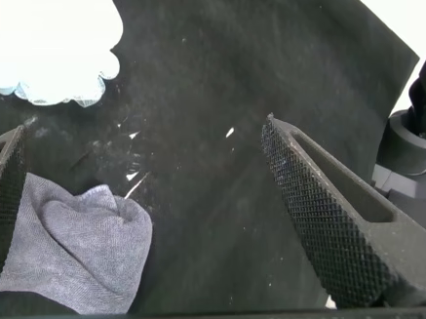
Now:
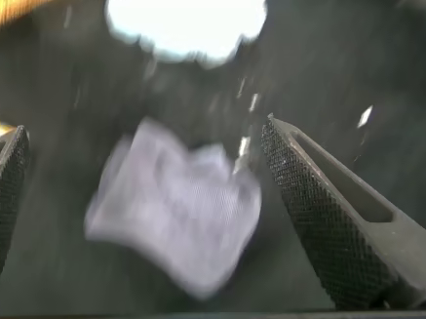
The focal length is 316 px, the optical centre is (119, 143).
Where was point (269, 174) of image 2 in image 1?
[158, 196]
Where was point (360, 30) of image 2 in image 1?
[211, 63]
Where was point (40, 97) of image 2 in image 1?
out of view
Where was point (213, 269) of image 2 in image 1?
[113, 300]
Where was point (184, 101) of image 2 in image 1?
[68, 143]
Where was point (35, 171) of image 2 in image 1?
out of view
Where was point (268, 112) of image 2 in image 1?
[147, 141]
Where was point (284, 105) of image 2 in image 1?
[160, 133]
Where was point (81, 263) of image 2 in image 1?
out of view
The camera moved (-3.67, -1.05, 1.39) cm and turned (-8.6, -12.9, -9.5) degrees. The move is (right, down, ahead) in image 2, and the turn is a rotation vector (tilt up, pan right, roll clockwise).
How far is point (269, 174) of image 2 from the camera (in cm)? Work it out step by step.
Same point in image 1: (158, 196)
Lens distortion: small
Without the rotation = (158, 196) rotated by (8.6, 12.9, 9.5) degrees = (226, 162)
Shift in x = 226 - 269 = -43 px
Pixels from centre = 226 - 119 = 107 px
Depth = (focal length × move right - pixels from centre × move ahead) / shift = (316 × (-3.67) - 107 × 1.39) / (-43) = (-1159.72 - 148.73) / (-43) = -1308.45 / (-43) = 30.4 cm
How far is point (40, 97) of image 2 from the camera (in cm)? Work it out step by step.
Same point in image 1: out of view, so can't triangulate
Estimated depth ≈ 26.8 cm
